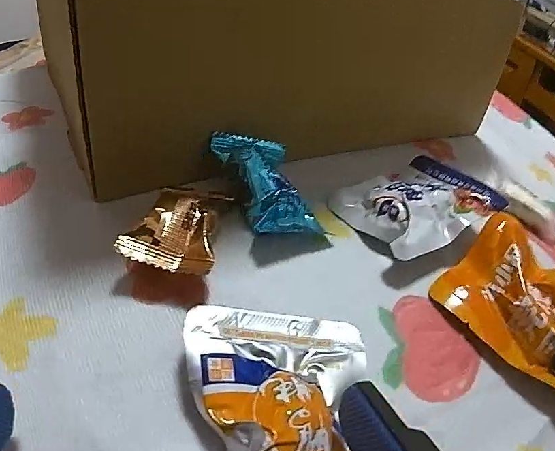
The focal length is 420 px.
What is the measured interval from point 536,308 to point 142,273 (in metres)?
0.17

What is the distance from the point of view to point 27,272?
14.3 centimetres

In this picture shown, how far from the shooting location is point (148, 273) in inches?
6.14

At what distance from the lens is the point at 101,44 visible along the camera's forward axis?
0.13 metres

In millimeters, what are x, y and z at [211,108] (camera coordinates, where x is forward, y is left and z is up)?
(177, 27, 51)

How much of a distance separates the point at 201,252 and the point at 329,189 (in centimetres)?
9.3

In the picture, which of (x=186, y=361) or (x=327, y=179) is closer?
(x=186, y=361)

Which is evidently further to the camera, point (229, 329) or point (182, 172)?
point (182, 172)

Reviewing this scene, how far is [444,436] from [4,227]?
20.0 centimetres

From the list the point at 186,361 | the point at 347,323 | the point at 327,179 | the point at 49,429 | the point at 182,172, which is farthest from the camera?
the point at 327,179

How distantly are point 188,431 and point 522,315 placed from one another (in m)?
0.14

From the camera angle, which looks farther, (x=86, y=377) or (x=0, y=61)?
(x=0, y=61)

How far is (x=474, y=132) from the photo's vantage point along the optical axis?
12.62 inches

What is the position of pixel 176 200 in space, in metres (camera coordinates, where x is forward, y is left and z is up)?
(0.161, 0.039, 0.010)

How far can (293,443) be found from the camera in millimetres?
102

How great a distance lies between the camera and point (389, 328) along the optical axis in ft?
0.52

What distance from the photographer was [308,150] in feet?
0.76

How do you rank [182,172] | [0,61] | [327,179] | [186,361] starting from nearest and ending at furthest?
[186,361] < [182,172] < [327,179] < [0,61]

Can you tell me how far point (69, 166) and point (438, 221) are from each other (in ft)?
0.61

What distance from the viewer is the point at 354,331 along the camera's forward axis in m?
0.15

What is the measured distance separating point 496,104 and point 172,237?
41.1 cm

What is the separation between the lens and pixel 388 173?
0.799ft

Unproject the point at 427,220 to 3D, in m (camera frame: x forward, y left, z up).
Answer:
(0.191, -0.072, 0.004)
